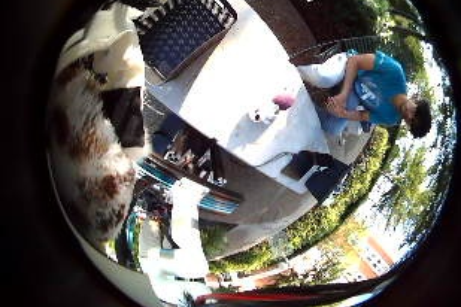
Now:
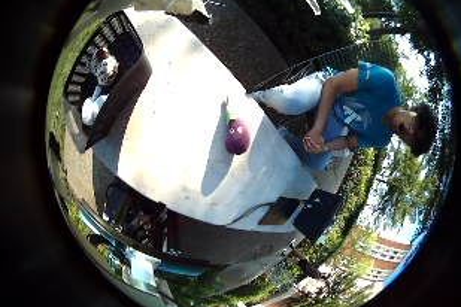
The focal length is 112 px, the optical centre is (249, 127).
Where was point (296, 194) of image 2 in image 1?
[312, 154]
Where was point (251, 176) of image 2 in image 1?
[284, 125]
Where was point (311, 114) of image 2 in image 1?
[337, 88]
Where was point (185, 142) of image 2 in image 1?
[246, 89]
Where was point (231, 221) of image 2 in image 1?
[263, 162]
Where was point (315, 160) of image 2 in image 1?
[333, 128]
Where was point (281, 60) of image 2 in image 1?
[311, 36]
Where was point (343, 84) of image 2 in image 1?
[362, 64]
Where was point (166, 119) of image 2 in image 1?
[234, 70]
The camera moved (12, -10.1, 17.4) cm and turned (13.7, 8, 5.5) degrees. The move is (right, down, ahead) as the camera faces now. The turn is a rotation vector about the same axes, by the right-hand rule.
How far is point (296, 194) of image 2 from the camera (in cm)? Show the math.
Match in image 1: (312, 154)
Lens distortion: too large to triangulate
Estimated depth ≈ 74.3 cm
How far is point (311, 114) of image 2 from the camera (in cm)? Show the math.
Match in image 1: (337, 88)
Lens distortion: too large to triangulate
Estimated depth ≈ 72.4 cm
